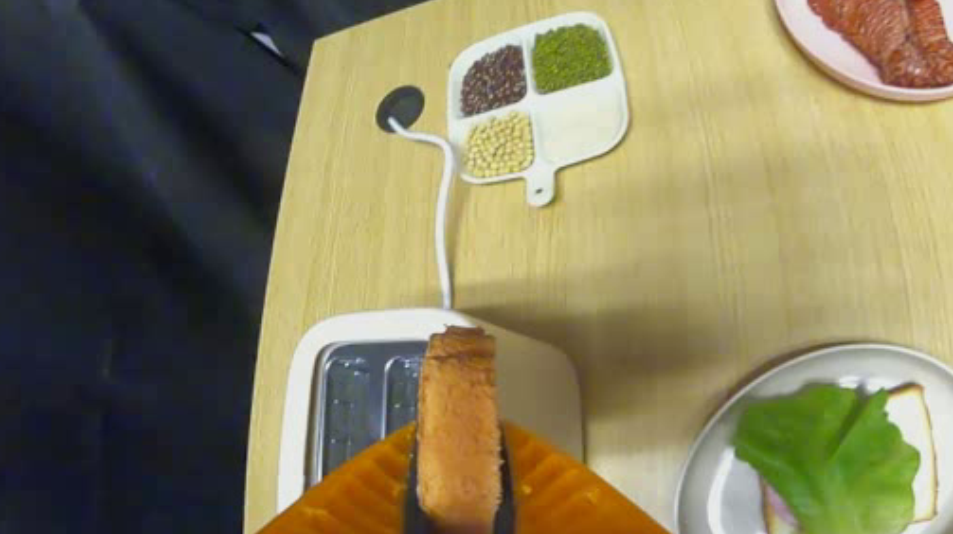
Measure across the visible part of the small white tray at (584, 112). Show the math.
Physical size ≈ 16.3 cm
Edges: (451, 142), (625, 84)
Size in the image = sqrt((625 - 451)^2 + (142 - 84)^2) = 183 px
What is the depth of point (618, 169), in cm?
47.8
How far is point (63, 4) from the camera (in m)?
0.737
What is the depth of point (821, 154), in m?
0.401
